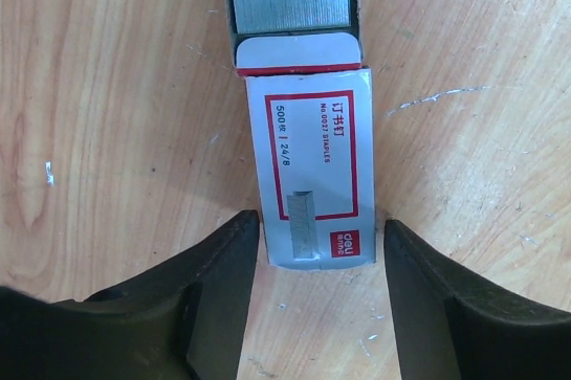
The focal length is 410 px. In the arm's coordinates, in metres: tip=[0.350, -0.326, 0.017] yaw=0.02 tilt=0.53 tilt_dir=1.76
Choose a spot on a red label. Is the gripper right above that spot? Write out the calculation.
Red label: at (346, 242)
Spot straight below the gripper: (318, 223)
Error right in the image ≈ 0.011 m
Error up in the image ≈ -0.001 m
Image right, in the arm's axes = (cos(yaw), sin(yaw)) = (cos(0.02), sin(0.02)) = (1.000, 0.020)
Image up, in the arm's axes = (-sin(yaw), cos(yaw)) = (-0.020, 1.000)
Move = error right × image right + error up × image up = 0.011 × (1.000, 0.020) + (-0.001) × (-0.020, 1.000) = (0.011, -0.001) m
Goal = tip + move = (0.350, -0.326) + (0.011, -0.001) = (0.361, -0.327) m
Distance to move = √(0.011² + (-0.001)²) = 0.011 m
Lined up (within 0.02 m)? 0.011 < 0.02, so yes
